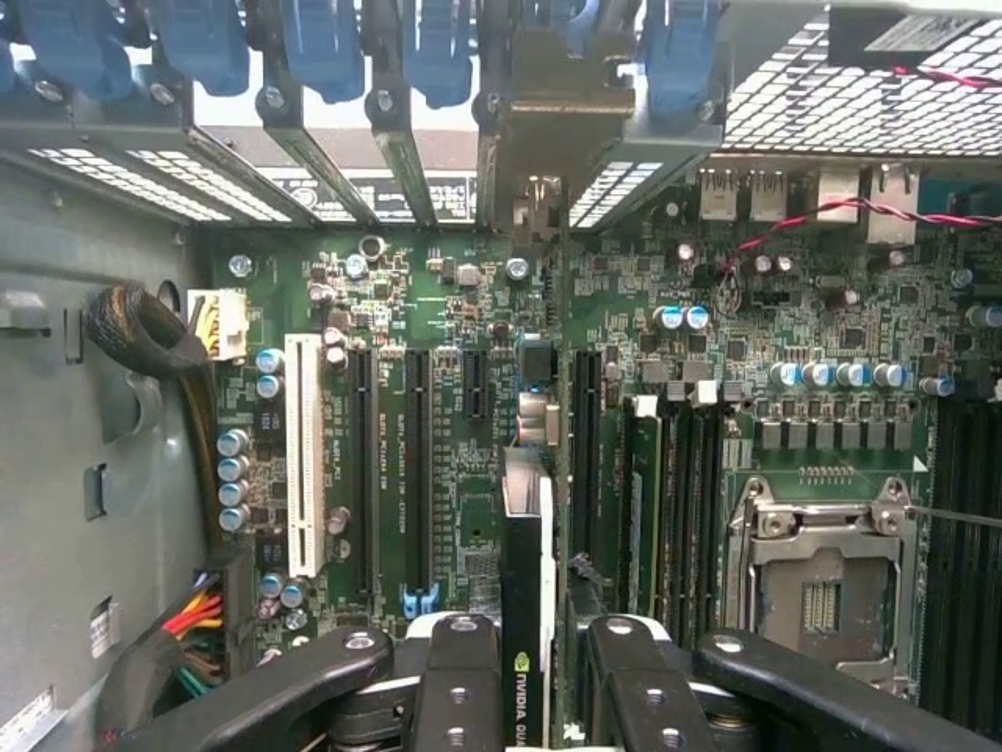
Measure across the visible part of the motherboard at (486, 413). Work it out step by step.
True span ≈ 27.3 cm
Opposite edges: (220, 396), (933, 442)
Span in the image = sqrt((933 - 220)^2 + (442 - 396)^2) = 714 px
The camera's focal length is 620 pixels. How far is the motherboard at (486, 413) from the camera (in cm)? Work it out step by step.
Distance from the camera = focal length * true span / span in the image = 620 * 27.3 / 714 = 23.7 cm
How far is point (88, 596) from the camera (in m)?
0.164
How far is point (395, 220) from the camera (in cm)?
21.4
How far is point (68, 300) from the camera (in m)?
0.155
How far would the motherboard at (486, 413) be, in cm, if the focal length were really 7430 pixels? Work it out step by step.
Distance from the camera = focal length * true span / span in the image = 7430 * 27.3 / 714 = 284.1 cm
